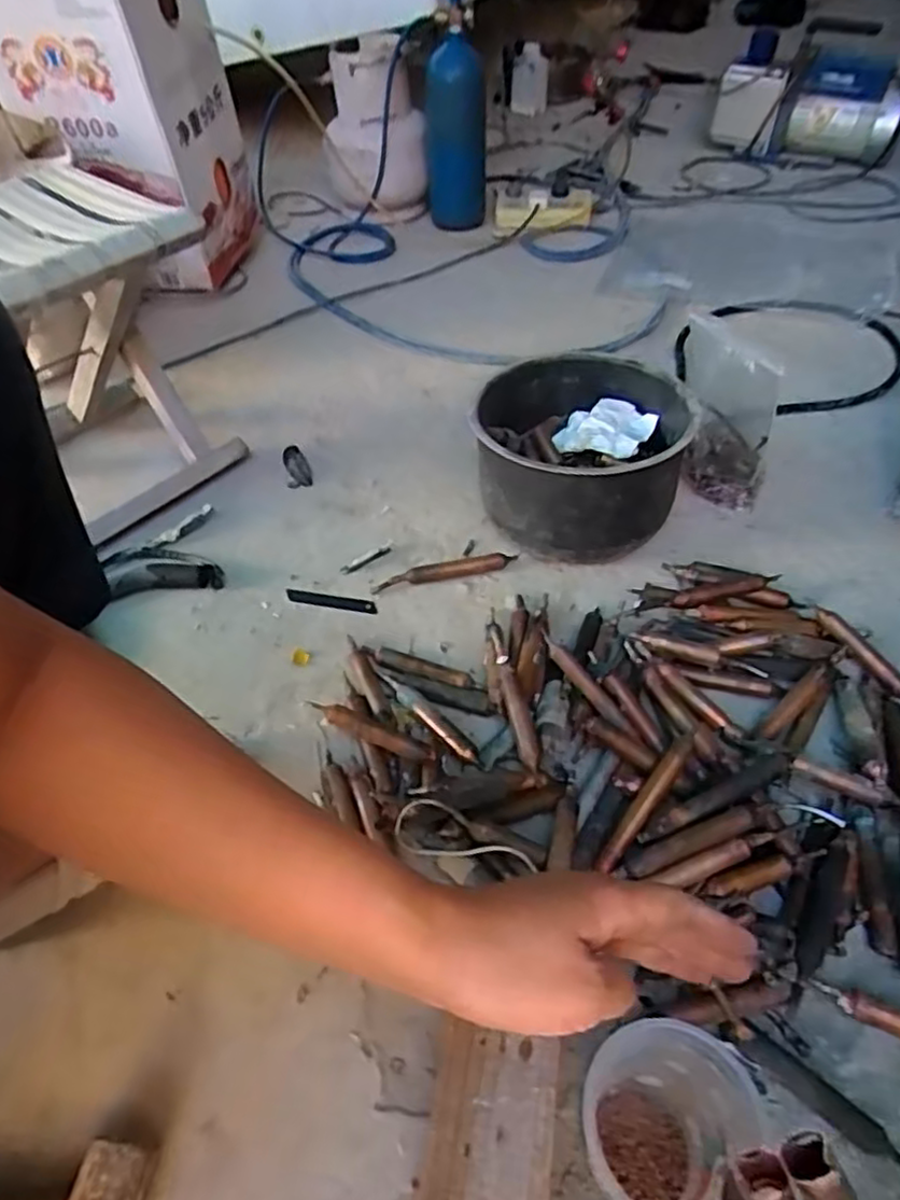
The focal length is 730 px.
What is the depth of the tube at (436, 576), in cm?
79.1
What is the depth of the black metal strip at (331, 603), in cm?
78.0
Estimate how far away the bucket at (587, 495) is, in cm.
81.0
